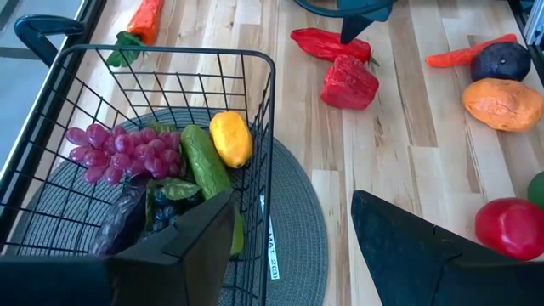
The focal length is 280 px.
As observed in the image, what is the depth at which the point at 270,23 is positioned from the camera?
0.461m

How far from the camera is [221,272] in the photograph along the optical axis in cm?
8.8

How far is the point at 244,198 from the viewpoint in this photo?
13.48 inches

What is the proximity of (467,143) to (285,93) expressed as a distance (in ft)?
0.862

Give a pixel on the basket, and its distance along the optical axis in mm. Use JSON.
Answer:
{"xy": [268, 145], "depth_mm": 235}

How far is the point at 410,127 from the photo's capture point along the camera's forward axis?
385 mm

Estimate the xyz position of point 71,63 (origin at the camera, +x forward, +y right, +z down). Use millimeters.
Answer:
(415, -308, -140)

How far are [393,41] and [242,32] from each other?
0.249 metres

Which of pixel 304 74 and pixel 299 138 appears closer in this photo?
pixel 299 138

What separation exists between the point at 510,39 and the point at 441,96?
0.154 meters

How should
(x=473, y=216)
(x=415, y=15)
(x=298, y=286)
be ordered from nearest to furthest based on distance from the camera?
1. (x=298, y=286)
2. (x=473, y=216)
3. (x=415, y=15)

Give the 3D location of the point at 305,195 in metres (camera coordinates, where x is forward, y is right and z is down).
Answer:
(0.345, 0.040, 0.051)

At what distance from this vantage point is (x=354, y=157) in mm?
367

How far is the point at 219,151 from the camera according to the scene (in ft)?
1.071

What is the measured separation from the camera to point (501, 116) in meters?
0.352

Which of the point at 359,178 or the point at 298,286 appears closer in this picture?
the point at 298,286

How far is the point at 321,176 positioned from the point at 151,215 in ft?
0.678

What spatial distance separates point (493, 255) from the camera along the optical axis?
0.060 metres
